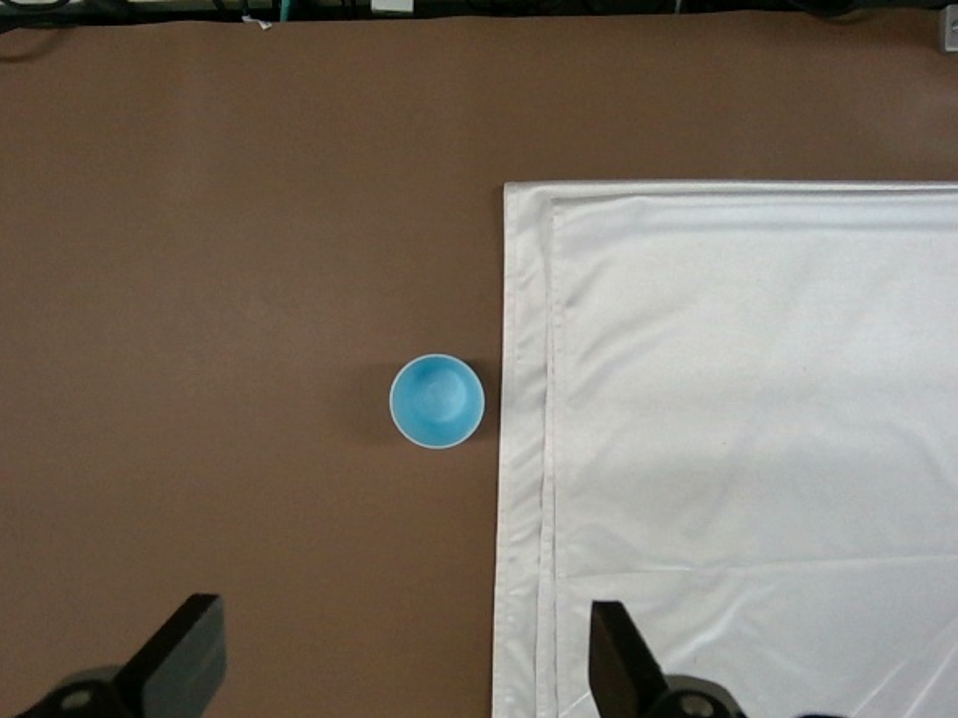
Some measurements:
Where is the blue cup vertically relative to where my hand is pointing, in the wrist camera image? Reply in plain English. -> Just 20 millimeters up.
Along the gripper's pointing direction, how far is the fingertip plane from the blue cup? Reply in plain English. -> Around 425 millimeters forward.
